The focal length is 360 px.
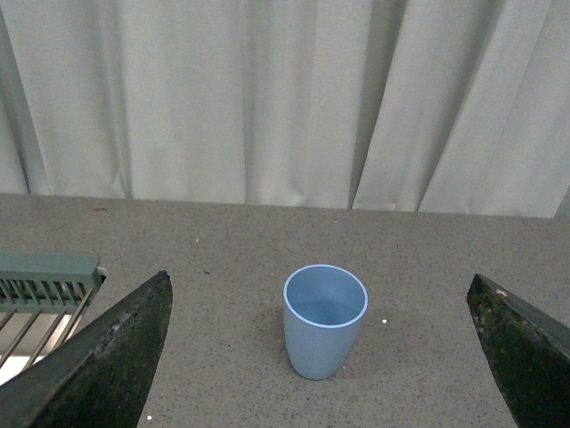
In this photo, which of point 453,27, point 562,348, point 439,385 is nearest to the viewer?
point 562,348

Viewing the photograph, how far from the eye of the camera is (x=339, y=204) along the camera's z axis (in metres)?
0.65

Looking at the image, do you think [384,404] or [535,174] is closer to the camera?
[384,404]

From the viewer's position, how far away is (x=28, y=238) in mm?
540

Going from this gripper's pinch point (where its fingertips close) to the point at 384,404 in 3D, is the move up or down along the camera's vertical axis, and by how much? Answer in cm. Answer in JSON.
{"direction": "down", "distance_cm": 16.4}

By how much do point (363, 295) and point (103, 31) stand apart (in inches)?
20.24

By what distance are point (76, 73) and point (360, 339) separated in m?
0.56

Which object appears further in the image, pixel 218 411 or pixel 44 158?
pixel 44 158

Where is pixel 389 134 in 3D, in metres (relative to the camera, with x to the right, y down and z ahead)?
(0.168, -0.136, 0.566)

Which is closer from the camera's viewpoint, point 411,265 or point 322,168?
point 411,265

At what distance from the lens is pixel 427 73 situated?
0.52m

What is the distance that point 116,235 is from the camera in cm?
55.5

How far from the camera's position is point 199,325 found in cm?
41.9

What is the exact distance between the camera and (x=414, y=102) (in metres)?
0.55

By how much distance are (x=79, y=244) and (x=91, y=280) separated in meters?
0.10

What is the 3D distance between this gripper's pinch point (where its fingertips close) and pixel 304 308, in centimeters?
28.8

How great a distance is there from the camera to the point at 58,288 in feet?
1.55

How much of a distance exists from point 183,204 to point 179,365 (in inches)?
12.85

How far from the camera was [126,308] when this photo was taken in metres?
0.08

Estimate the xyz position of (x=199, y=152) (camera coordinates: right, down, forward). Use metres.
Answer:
(-0.144, -0.112, 0.600)

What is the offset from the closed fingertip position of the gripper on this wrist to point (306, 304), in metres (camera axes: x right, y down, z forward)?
(0.015, 0.069, 0.278)

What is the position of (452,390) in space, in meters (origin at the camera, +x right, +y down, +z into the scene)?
(0.177, 0.180, 0.370)

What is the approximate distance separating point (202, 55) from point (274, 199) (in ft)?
0.86

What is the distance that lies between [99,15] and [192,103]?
0.562 ft

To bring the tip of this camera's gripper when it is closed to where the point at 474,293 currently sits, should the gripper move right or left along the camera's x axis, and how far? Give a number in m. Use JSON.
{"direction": "right", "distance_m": 0.043}

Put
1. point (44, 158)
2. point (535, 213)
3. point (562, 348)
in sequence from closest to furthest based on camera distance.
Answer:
point (562, 348)
point (44, 158)
point (535, 213)

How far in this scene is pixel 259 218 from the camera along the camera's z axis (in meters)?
0.61
